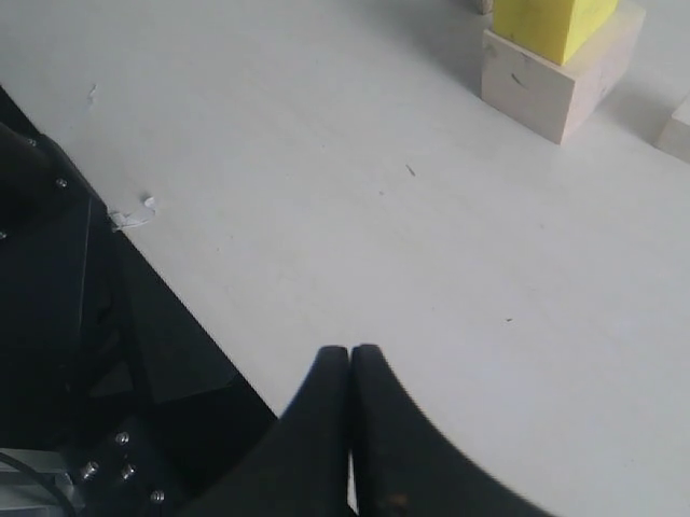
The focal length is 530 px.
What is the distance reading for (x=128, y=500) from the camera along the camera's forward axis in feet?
1.169

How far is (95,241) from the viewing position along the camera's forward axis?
0.506 meters

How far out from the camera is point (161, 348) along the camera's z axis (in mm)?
499

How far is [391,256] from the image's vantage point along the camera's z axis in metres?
0.431

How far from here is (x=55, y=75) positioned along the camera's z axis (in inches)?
24.65

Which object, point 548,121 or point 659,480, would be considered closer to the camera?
point 659,480

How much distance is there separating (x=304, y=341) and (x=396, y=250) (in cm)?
10.4

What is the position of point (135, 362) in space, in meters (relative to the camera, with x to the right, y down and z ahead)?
(-0.210, 0.125, 0.539)

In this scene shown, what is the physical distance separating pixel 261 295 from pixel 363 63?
0.829 feet

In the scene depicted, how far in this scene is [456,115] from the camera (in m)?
0.475

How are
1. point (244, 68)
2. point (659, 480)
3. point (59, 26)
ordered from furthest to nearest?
1. point (59, 26)
2. point (244, 68)
3. point (659, 480)

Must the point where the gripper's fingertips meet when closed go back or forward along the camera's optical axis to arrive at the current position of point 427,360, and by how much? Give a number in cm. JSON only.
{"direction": "forward", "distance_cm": 26.9}

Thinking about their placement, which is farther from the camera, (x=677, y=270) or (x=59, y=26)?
(x=59, y=26)

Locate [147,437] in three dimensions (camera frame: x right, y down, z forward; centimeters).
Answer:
(-14.6, 14.8, 39.8)

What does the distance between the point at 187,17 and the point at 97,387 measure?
1.357 feet

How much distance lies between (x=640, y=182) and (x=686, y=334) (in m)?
0.119

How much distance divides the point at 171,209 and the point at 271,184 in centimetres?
9.9

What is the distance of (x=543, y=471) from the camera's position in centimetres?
34.3

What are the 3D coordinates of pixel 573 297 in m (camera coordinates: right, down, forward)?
(0.165, 0.043, 0.385)

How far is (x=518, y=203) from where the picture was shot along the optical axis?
1.396ft

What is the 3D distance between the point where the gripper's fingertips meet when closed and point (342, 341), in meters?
0.294

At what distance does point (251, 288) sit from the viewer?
0.448 metres

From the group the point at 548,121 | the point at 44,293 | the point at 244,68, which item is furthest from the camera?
the point at 244,68

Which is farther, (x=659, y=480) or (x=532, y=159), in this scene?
(x=532, y=159)

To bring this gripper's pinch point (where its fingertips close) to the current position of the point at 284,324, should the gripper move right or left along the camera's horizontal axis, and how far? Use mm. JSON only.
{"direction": "left", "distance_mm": 49}

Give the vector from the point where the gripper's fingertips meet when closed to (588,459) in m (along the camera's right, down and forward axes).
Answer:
(0.154, 0.107, 0.220)

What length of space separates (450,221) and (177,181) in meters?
0.265
